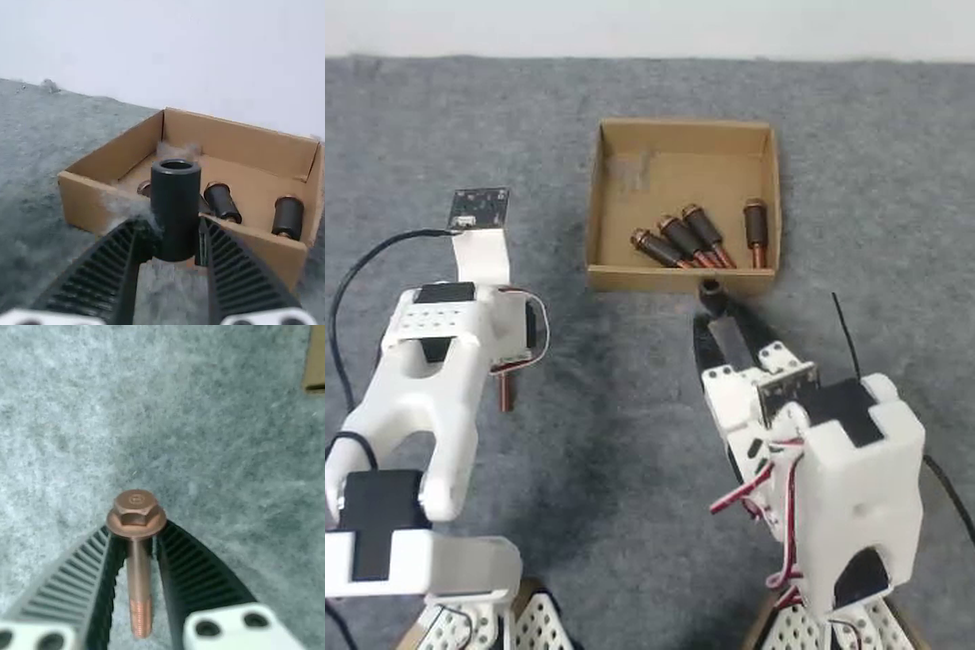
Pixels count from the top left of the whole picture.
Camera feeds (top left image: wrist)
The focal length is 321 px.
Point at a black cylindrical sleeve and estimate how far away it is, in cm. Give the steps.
Location: (176, 206)
Endpoints: (172, 261), (176, 159)
Span in the image = √((176 - 172)² + (261 - 159)²) = 102 px
Actual span ≈ 3.8 cm
Distance from the camera = focal length · actual span / span in the image = 321 · 3.8 / 102 = 12.0 cm
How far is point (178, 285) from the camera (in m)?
0.184
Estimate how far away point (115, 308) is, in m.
0.080
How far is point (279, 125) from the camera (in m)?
0.412
